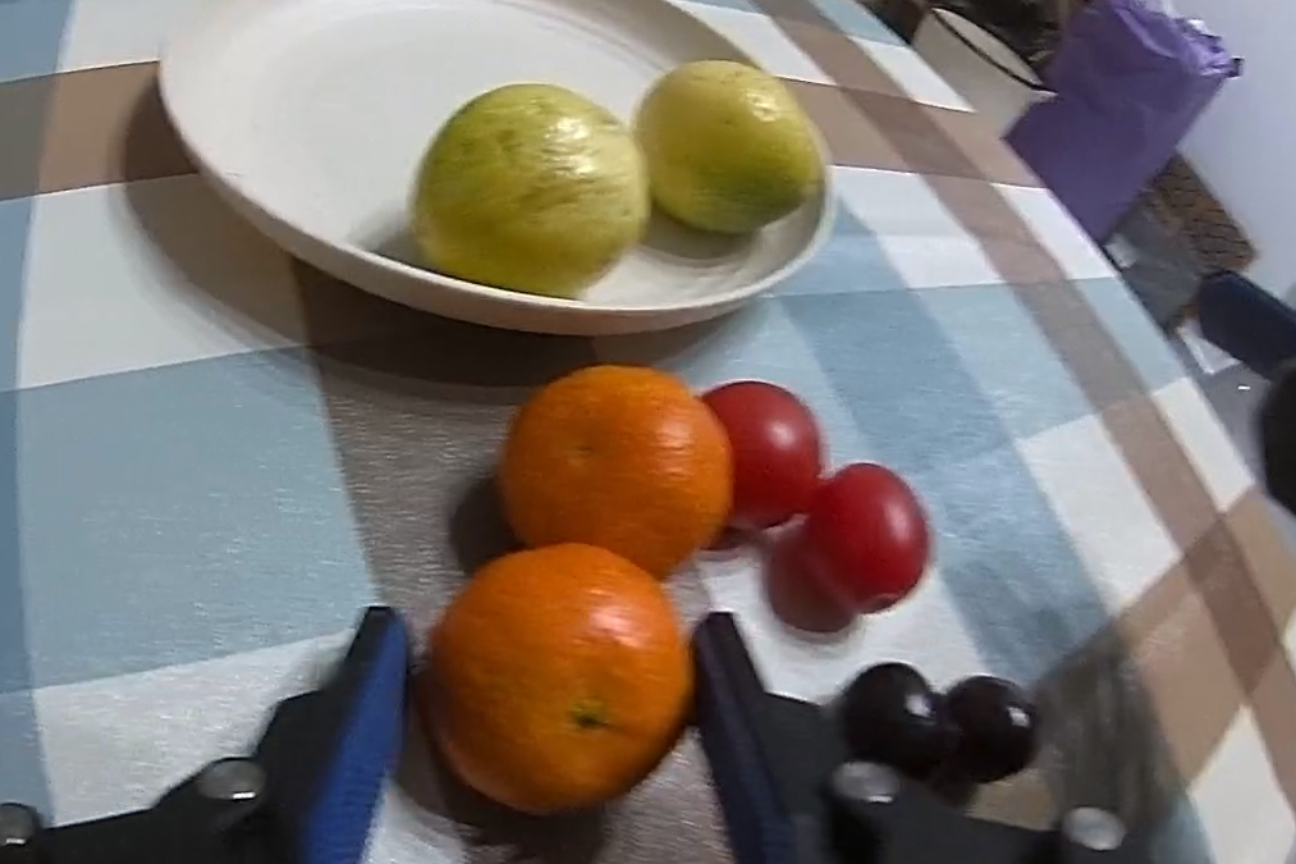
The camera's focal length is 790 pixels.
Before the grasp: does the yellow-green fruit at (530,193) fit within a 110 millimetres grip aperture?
yep
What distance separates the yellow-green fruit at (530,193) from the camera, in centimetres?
15 centimetres
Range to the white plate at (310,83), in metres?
0.21 metres
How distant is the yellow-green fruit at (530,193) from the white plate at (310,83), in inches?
4 inches
